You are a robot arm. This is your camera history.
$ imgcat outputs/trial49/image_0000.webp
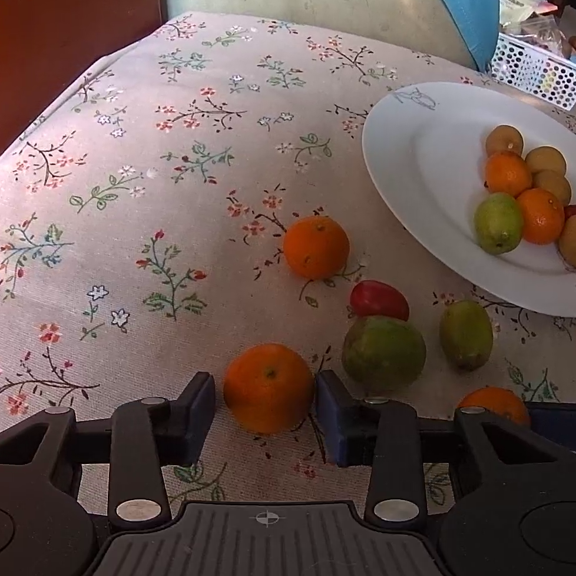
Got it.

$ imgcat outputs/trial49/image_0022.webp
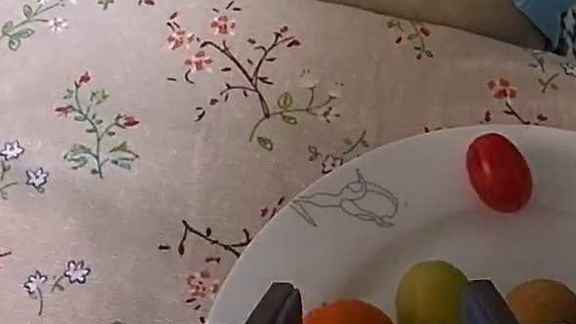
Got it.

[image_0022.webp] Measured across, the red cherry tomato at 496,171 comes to 0.02 m.
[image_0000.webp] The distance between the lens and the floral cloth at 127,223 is 0.23 m.
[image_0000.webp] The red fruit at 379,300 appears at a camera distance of 0.18 m.
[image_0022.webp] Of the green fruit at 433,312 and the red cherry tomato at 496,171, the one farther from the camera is the red cherry tomato.
